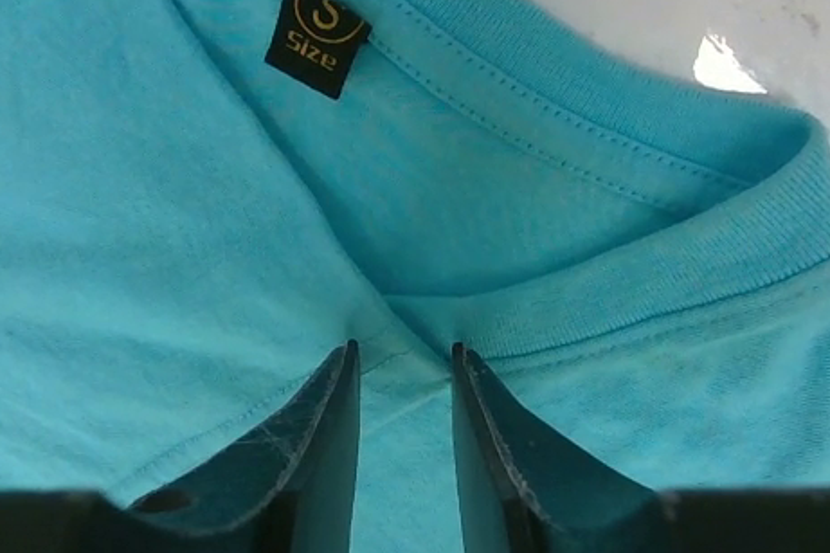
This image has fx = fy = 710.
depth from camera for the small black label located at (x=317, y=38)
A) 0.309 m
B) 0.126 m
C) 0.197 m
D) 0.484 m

B

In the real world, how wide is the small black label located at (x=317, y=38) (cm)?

1.5 cm.

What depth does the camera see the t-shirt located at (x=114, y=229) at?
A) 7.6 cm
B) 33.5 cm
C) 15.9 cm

C

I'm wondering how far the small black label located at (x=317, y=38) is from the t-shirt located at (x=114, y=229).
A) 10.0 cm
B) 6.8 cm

B

